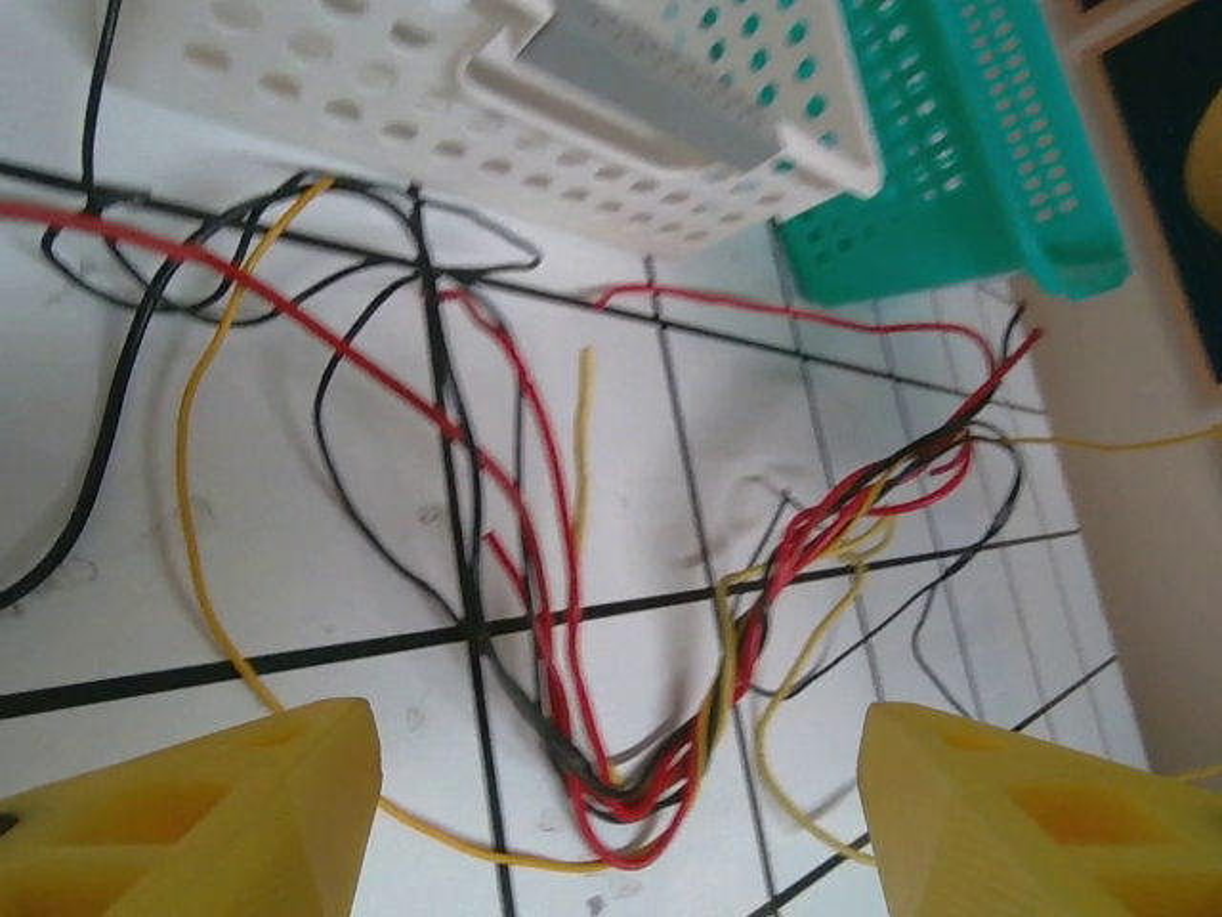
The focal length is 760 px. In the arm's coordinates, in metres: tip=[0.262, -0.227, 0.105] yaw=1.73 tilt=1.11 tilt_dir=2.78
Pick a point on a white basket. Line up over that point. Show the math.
White basket: pixel (426, 90)
Where the gripper would land: (298, 763)
Gap right in the image ≈ -0.017 m, ignoring height (the point only appears right of the landing spot because of the viewpoint)
Gap up in the image ≈ 0.138 m
Image right, in the arm's axes = (cos(yaw), sin(yaw)) = (cos(1.73), sin(1.73)) = (-0.159, 0.987)
Image up, in the arm's axes = (-sin(yaw), cos(yaw)) = (-0.987, -0.159)
Move = gap right × image right + gap up × image up = -0.017 × (-0.159, 0.987) + 0.138 × (-0.987, -0.159) = (-0.134, -0.039) m
New position = tip + move = (0.262, -0.227) + (-0.134, -0.039) = (0.128, -0.266) m
Length of the move = √((-0.134)² + (-0.039)²) = 0.140 m
Already lined up (within 0.02 m)? 0.140 ≥ 0.02, so no
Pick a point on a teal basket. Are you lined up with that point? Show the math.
Teal basket: pixel (995, 190)
Where the gripper would land: (298, 763)
Gap right in the image ≈ 0.173 m
Gap up in the image ≈ 0.195 m
Image right, in the arm's axes = (cos(yaw), sin(yaw)) = (cos(1.73), sin(1.73)) = (-0.159, 0.987)
Image up, in the arm's axes = (-sin(yaw), cos(yaw)) = (-0.987, -0.159)
Move = gap right × image right + gap up × image up = 0.173 × (-0.159, 0.987) + 0.195 × (-0.987, -0.159) = (-0.220, 0.140) m
New position = tip + move = (0.262, -0.227) + (-0.220, 0.140) = (0.042, -0.087) m
Length of the move = √((-0.220)² + 0.140²) = 0.261 m
Lined up (within 0.02 m)? 0.261 ≥ 0.02, so no
